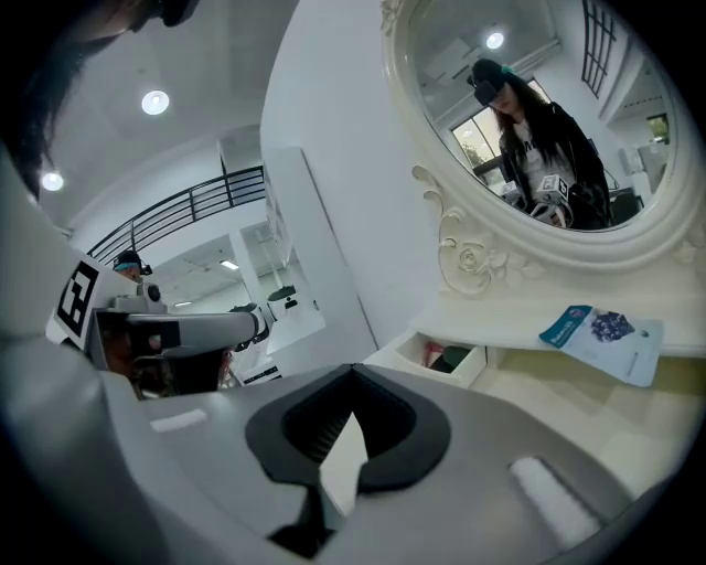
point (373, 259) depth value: 71.8 cm.
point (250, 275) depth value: 264.3 cm.
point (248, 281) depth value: 262.0 cm.
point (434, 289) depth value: 47.7 cm.
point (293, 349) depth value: 83.5 cm.
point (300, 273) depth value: 154.2 cm.
